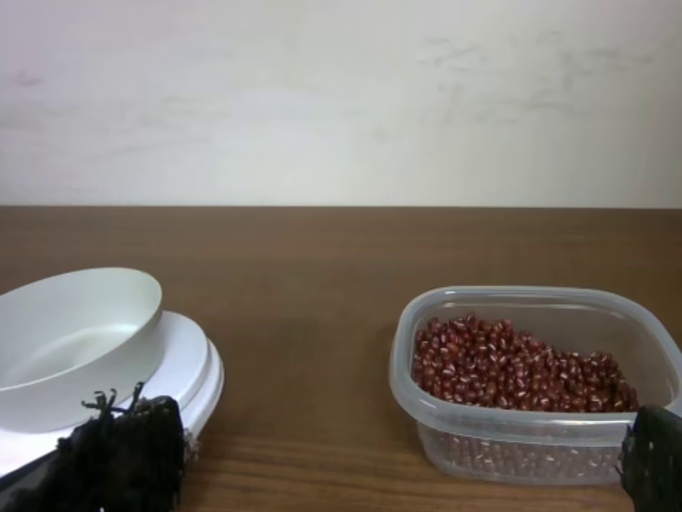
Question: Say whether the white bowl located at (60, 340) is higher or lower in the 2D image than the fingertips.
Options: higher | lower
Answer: higher

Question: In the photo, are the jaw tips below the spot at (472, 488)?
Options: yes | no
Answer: no

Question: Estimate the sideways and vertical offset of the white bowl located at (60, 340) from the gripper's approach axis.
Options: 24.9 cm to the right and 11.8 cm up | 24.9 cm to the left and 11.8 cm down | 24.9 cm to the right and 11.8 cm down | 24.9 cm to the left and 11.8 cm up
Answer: 24.9 cm to the left and 11.8 cm down

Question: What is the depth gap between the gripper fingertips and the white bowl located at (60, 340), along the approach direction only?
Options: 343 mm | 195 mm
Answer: 195 mm

